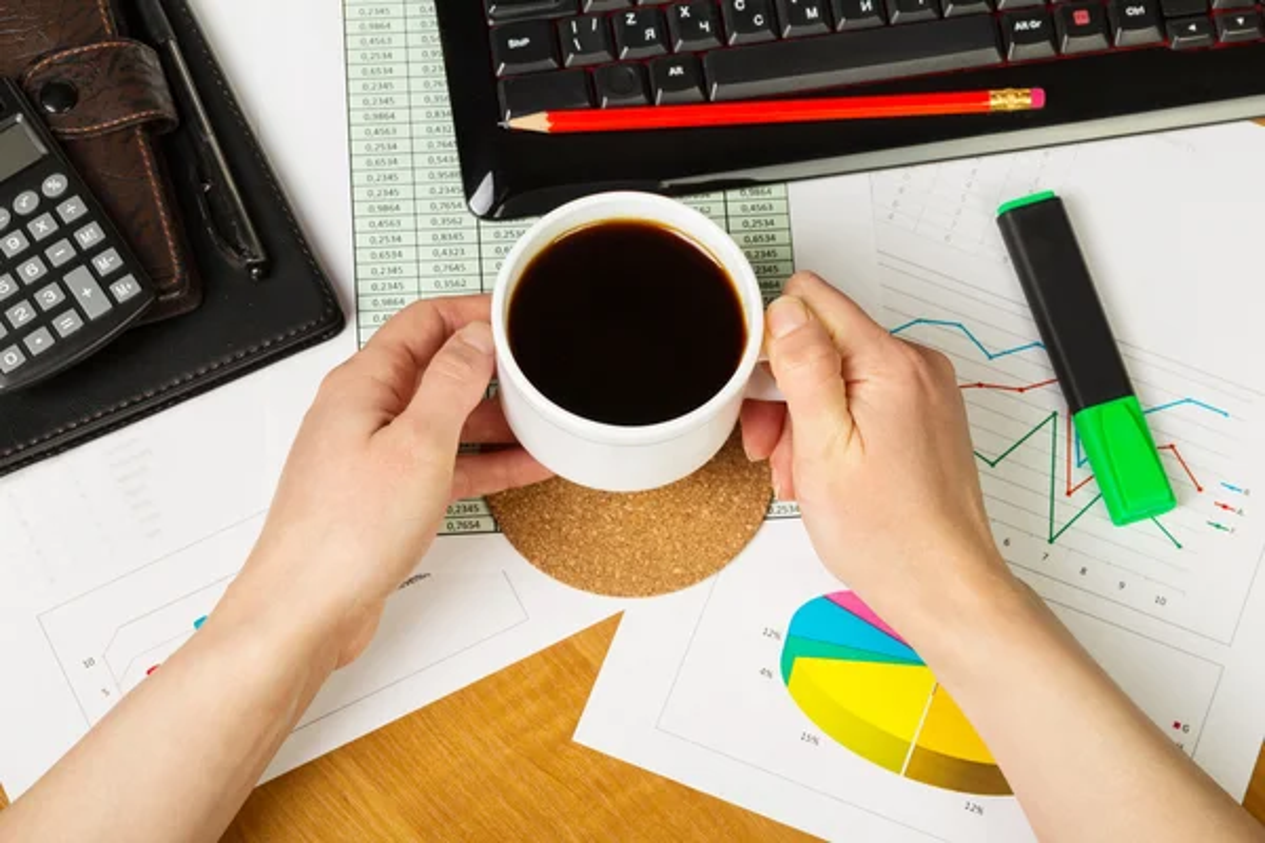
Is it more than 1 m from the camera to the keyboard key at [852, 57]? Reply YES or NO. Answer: NO
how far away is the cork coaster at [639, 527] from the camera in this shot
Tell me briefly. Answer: 0.633 m, roughly.
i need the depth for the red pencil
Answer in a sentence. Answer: I'd say 0.635 m.
